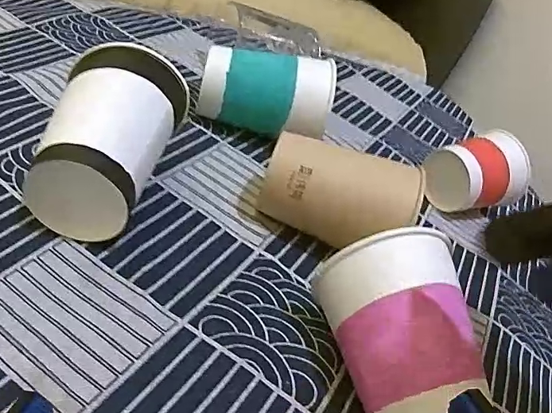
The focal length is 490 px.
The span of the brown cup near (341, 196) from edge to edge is 0.055 m.
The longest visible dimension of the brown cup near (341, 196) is 0.087 m.
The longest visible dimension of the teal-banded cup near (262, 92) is 0.092 m.
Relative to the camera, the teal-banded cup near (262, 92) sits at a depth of 0.324 m.
